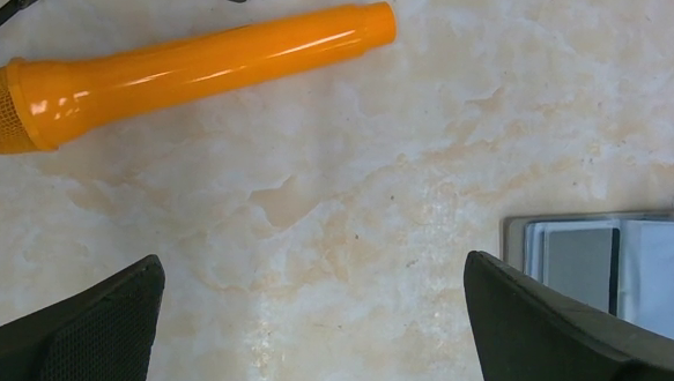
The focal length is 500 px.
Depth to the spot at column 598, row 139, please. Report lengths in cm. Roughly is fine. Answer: approximately 35 cm
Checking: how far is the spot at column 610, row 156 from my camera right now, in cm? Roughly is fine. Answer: approximately 35 cm
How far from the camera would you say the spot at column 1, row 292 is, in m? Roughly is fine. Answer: approximately 0.28 m
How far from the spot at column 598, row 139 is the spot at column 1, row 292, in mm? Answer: approximately 391 mm
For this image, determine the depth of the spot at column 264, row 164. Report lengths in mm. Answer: approximately 305 mm
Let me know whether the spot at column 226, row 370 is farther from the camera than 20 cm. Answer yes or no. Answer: yes
